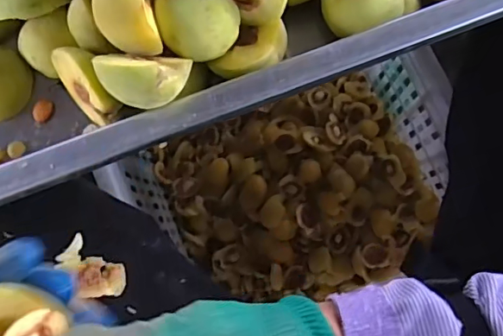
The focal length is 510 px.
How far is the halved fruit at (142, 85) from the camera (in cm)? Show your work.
Endpoints: (91, 63), (191, 69)
Actual size ≈ 6.1 cm
Size in the image = √((191 - 91)² + (69 - 63)²) = 100 px
Depth = focal length × actual size / size in the image = 510 × 6.1 / 100 = 31.1 cm
